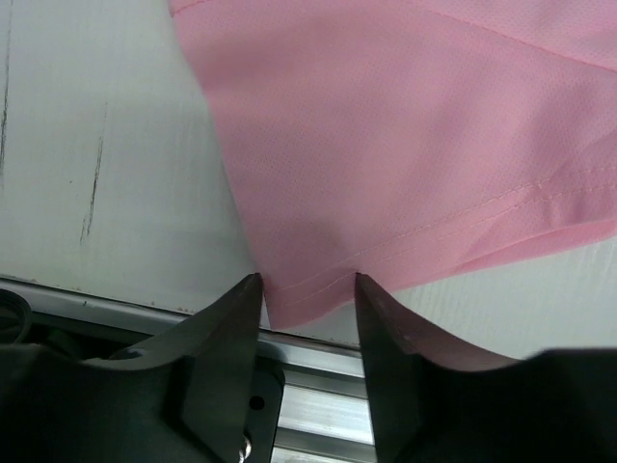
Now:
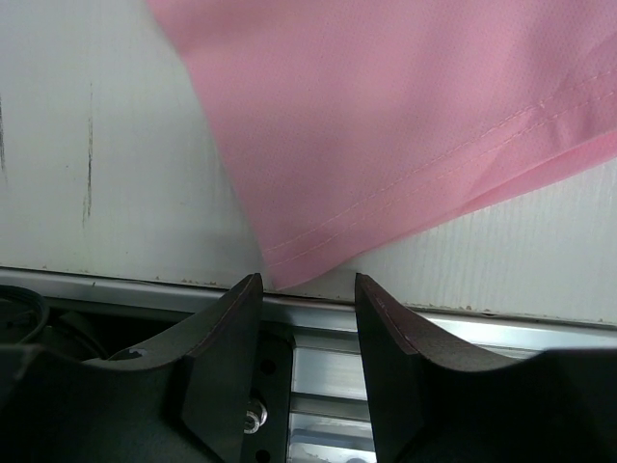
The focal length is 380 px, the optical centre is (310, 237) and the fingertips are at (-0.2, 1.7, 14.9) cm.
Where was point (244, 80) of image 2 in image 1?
[264, 121]
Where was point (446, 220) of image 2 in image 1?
[441, 278]
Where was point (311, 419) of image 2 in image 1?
[291, 454]
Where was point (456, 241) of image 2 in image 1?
[448, 297]
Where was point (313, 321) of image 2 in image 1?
[304, 360]
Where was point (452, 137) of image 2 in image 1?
[455, 202]
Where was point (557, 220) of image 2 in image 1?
[543, 289]
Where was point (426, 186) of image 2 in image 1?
[427, 244]
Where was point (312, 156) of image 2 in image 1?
[323, 202]
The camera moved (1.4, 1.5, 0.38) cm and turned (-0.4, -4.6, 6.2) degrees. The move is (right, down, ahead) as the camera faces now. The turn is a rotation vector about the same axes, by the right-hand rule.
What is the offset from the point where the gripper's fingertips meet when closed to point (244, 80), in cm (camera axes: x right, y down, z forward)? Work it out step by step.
Match in image 1: (264, 121)
Lens distortion: small
Corrected for the turn = (264, 121) rotated by (0.4, 4.6, -6.2) degrees = (282, 123)
Parallax in y = 123 - 80 = 43 px
Pixels from centre = 123 - 237 = -114 px
Depth = (focal length * move down - pixels from centre * move ahead) / parallax = (380 * 1.5 - (-114) * 0.38) / 43 = (570 - (-43.32)) / 43 = 613.32 / 43 = 14.3 cm
Right of the camera = (x - centre x) * depth / focal length = (244 - 310) * 14.3 / 380 = -2.5 cm
Down from the camera = (y - centre y) * depth / focal length = (80 - 237) * 14.3 / 380 = -5.9 cm
Offset = (right, down, depth) - fingertips = (-2.5, -5.9, 14.3) - (-0.2, 1.7, 14.9) = (-2.3, -7.6, -0.6) cm
Between the fingers? no
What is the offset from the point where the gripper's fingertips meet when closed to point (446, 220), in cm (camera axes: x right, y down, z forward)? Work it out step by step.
Match in image 1: (441, 278)
Lens distortion: small
Corrected for the turn = (441, 278) rotated by (0.4, 4.6, -6.2) degrees = (480, 260)
Parallax in y = 260 - 220 = 40 px
Pixels from centre = 260 - 237 = 23 px
Depth = (focal length * move down - pixels from centre * move ahead) / parallax = (380 * 1.5 - 23 * 0.38) / 40 = (570 - 8.74) / 40 = 561.26 / 40 = 14.0 cm
Right of the camera = (x - centre x) * depth / focal length = (446 - 310) * 14.0 / 380 = 5.0 cm
Down from the camera = (y - centre y) * depth / focal length = (220 - 237) * 14.0 / 380 = -0.6 cm
Offset = (right, down, depth) - fingertips = (5.0, -0.6, 14.0) - (-0.2, 1.7, 14.9) = (5.2, -2.3, -0.9) cm
Between the fingers? no
